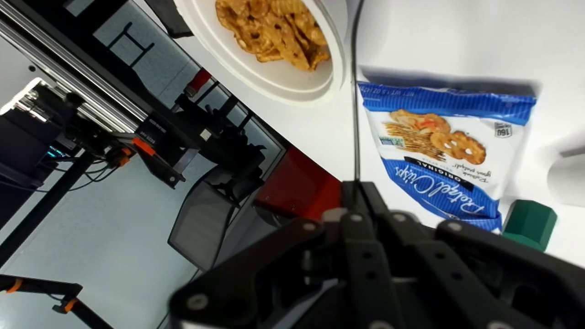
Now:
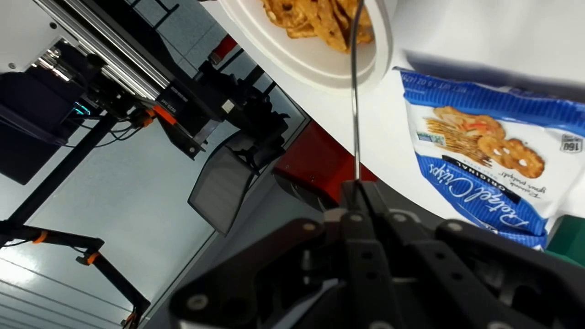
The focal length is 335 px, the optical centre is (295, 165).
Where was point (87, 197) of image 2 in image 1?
[59, 247]
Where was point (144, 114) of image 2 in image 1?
[120, 154]
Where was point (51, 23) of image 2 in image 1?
[30, 67]
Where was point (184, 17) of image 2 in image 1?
[156, 60]
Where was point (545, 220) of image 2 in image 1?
[496, 202]
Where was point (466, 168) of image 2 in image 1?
[426, 166]
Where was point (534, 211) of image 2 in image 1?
[486, 195]
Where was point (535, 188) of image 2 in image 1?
[482, 173]
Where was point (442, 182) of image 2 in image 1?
[407, 181]
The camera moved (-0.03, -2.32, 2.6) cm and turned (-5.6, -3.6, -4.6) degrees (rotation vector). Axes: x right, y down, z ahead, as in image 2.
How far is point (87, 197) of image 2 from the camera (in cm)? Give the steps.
In image 1: (59, 247)
Lens distortion: small
With the camera's turn undone = (59, 247) rotated by (5.6, 3.6, 4.6) degrees = (88, 193)
Disparity in y = 193 - 197 = -4 px, too small to triangulate
Depth ~ 224.1 cm
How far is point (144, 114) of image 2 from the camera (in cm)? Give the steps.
In image 1: (120, 154)
Lens distortion: small
With the camera's turn undone = (120, 154) rotated by (5.6, 3.6, 4.6) degrees = (147, 109)
Disparity in y = 109 - 114 = -5 px, too small to triangulate
Depth ~ 106.7 cm
